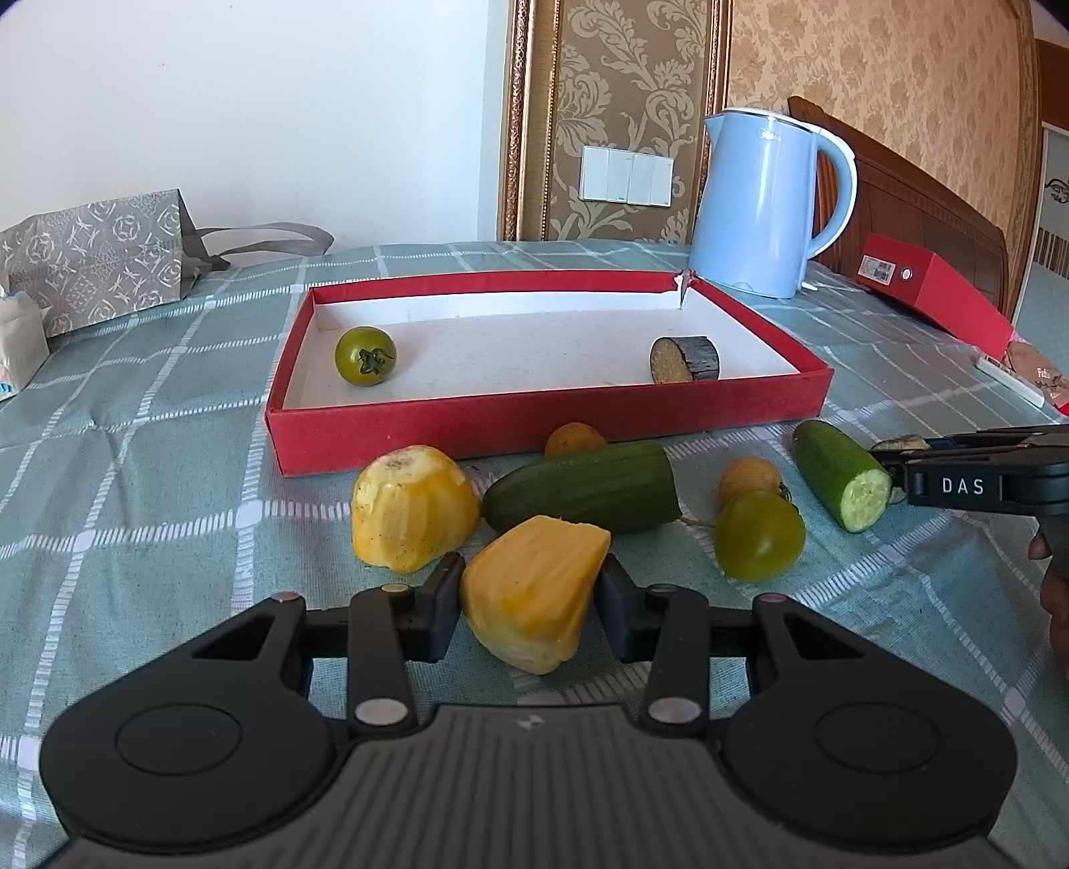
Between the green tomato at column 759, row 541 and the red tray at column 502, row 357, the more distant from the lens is the red tray.
